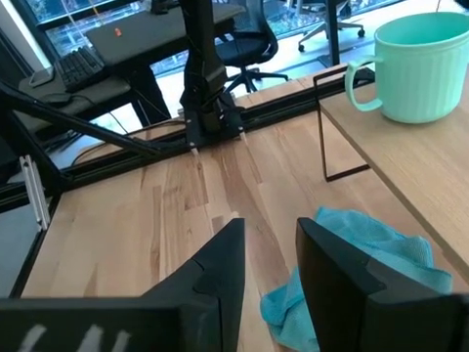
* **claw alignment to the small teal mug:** right by 5.8 inches, up by 1.8 inches
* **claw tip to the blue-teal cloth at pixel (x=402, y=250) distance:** 12.6 inches
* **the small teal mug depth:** 11.8 inches
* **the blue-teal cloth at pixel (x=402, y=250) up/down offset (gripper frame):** down by 6.0 inches
